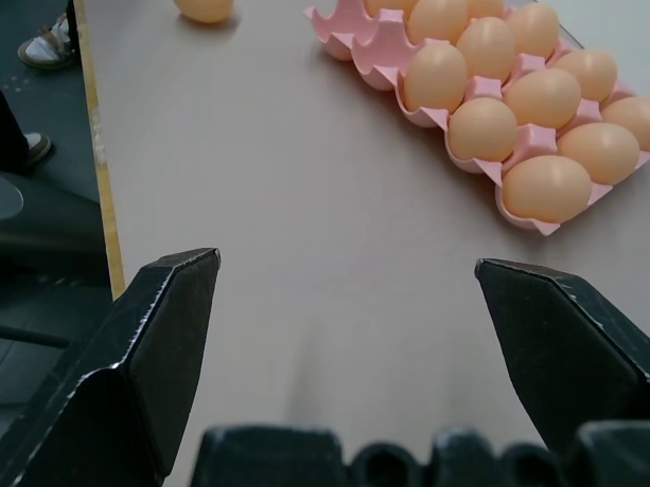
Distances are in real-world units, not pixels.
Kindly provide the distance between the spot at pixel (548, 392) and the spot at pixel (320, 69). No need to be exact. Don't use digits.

Twenty-nine centimetres

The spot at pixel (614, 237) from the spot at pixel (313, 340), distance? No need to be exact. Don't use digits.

Nineteen centimetres

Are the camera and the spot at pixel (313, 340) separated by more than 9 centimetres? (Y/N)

Y

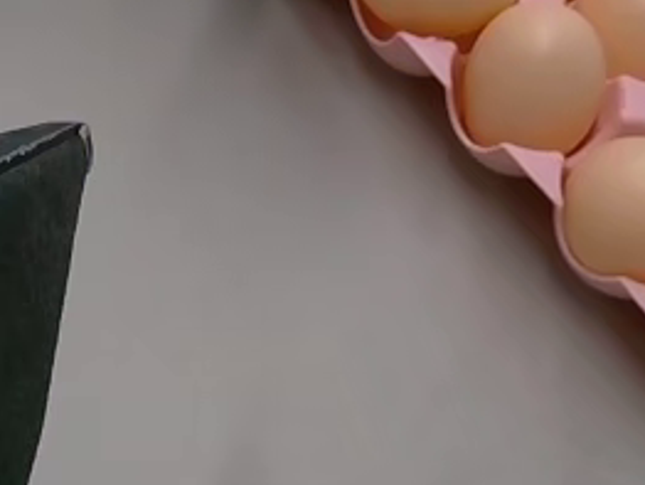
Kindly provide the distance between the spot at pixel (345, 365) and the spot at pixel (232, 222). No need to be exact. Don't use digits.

Five centimetres

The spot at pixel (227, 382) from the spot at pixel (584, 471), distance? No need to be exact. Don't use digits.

Nine centimetres

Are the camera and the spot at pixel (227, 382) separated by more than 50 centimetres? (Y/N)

N

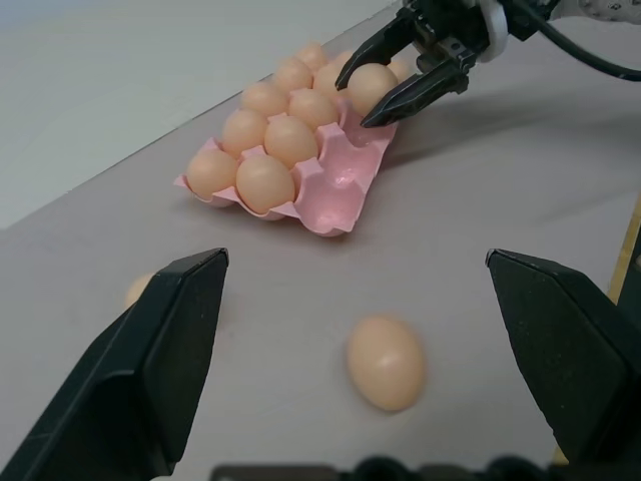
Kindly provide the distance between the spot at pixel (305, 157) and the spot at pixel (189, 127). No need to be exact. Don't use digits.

Fifteen centimetres

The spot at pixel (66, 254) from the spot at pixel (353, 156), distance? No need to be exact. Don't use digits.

Twenty-two centimetres

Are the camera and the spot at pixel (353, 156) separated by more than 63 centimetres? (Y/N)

N

